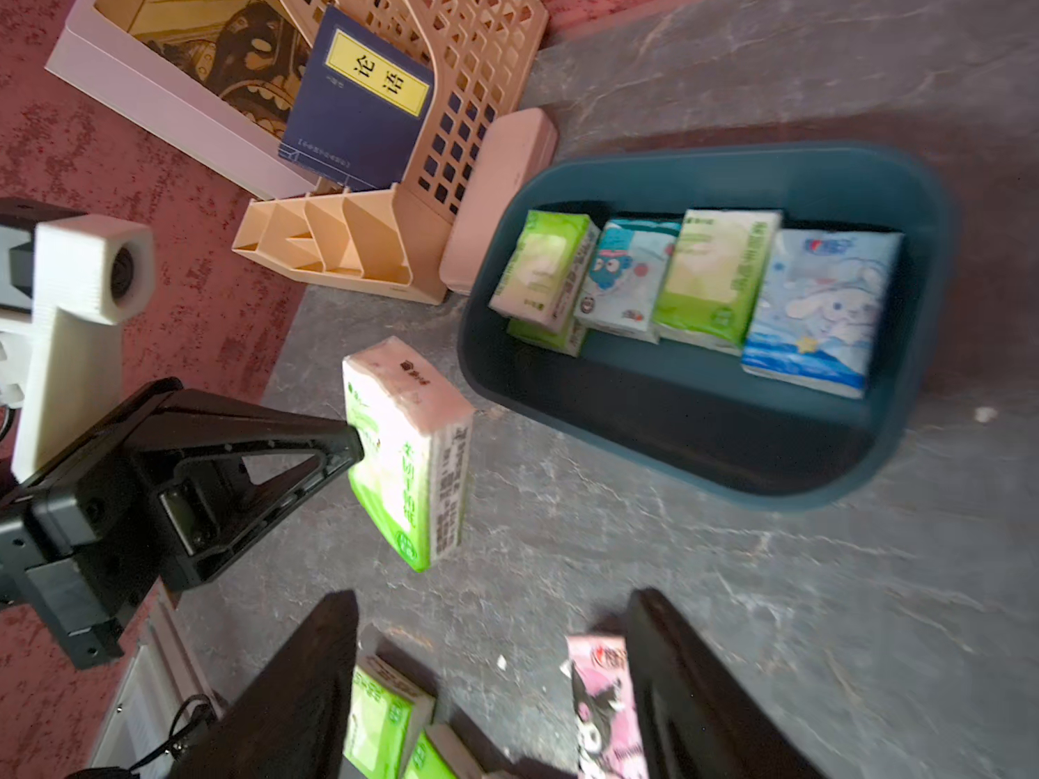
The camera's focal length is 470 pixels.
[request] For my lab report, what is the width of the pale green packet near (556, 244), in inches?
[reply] 2.0
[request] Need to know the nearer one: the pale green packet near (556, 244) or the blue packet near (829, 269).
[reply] blue packet
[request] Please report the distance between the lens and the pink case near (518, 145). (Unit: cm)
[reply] 41.5
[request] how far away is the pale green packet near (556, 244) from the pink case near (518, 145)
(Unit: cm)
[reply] 14.9
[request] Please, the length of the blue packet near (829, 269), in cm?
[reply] 7.4
